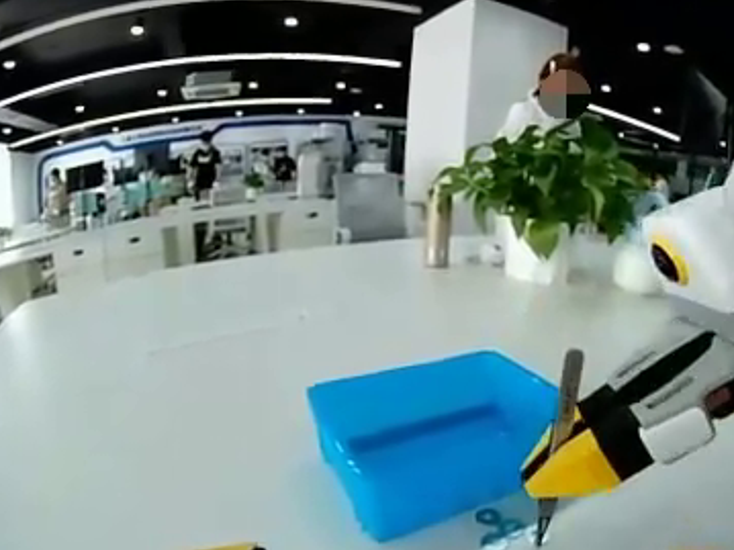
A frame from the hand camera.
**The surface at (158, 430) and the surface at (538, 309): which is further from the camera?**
surface at (538, 309)

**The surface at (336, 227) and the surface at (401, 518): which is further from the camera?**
surface at (336, 227)

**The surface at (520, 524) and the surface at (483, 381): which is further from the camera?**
surface at (483, 381)

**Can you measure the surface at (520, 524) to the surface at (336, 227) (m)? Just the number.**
2.602

